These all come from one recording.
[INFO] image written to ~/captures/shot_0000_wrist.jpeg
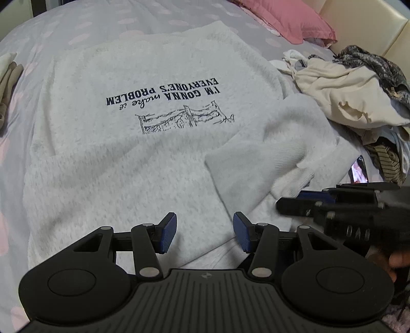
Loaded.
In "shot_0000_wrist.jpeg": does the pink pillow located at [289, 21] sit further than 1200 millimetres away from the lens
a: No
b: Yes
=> a: No
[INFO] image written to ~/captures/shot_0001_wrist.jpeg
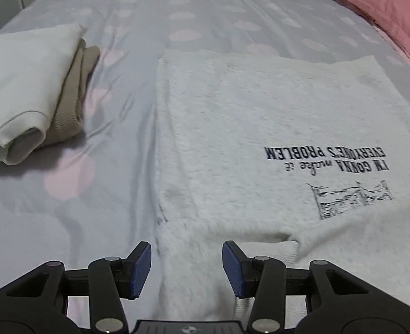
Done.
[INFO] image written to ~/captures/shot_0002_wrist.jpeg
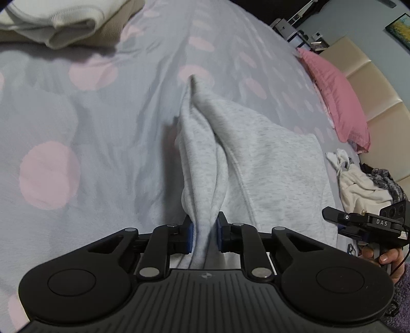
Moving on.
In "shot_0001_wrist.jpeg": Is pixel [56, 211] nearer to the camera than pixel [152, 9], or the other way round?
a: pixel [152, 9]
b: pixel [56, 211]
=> b: pixel [56, 211]
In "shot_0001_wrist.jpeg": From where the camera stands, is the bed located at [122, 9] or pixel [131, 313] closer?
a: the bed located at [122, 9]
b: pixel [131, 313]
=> b: pixel [131, 313]
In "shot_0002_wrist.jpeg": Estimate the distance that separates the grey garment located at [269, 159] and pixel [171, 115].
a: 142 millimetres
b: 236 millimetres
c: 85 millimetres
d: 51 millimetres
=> a: 142 millimetres
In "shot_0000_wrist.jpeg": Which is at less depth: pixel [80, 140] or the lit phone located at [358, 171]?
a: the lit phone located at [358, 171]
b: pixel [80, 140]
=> b: pixel [80, 140]
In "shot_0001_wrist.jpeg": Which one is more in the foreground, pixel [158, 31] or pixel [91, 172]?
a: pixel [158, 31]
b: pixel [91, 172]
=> b: pixel [91, 172]
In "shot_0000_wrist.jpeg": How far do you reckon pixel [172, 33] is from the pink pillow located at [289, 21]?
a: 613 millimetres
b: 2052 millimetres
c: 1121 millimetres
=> a: 613 millimetres
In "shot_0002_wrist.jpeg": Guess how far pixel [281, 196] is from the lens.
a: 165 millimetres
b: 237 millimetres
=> a: 165 millimetres
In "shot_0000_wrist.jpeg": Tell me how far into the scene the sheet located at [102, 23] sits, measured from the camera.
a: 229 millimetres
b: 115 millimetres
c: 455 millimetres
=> c: 455 millimetres
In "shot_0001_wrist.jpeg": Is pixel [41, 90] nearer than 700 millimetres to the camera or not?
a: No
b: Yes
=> b: Yes
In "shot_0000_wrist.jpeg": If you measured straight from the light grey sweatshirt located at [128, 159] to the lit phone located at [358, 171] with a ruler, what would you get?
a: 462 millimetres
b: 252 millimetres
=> a: 462 millimetres
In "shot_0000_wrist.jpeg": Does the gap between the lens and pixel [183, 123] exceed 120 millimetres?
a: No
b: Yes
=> b: Yes
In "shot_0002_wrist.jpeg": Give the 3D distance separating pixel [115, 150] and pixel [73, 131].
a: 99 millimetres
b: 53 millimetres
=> b: 53 millimetres
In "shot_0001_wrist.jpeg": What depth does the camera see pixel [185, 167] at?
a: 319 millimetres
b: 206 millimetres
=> a: 319 millimetres
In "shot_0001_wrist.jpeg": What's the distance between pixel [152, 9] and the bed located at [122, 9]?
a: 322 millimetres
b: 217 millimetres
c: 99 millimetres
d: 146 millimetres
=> c: 99 millimetres
